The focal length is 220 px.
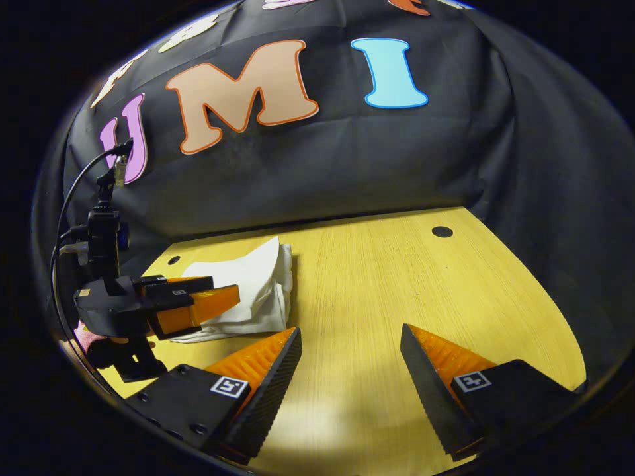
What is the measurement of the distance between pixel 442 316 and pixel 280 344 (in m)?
0.275

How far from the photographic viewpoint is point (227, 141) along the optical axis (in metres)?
0.453

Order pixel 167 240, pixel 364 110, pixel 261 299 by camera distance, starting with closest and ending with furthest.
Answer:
pixel 261 299 < pixel 364 110 < pixel 167 240

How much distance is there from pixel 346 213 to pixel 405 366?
466 millimetres

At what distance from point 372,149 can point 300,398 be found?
0.583 m

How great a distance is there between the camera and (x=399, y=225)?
534 millimetres

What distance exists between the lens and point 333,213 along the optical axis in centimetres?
59.3

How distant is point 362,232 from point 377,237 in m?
0.049

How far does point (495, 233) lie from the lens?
0.551 meters

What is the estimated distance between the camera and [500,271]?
0.301m

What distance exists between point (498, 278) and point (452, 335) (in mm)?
175

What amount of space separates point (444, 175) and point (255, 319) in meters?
0.595

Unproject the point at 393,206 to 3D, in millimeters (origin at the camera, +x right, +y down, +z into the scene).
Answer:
(214, -103, 567)

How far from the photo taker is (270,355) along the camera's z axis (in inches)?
4.13

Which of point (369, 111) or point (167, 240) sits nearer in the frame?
point (369, 111)

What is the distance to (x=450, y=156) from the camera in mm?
450

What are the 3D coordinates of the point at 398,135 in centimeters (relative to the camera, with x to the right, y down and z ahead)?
(18.9, -28.9, 43.9)

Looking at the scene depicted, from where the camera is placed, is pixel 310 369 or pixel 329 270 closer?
pixel 310 369

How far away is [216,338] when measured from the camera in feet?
1.088

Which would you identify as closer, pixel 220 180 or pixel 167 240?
pixel 220 180

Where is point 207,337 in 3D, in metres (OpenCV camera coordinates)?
(-0.224, 0.214, 0.332)

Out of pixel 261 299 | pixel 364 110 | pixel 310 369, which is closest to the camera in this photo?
pixel 310 369

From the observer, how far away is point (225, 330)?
327mm
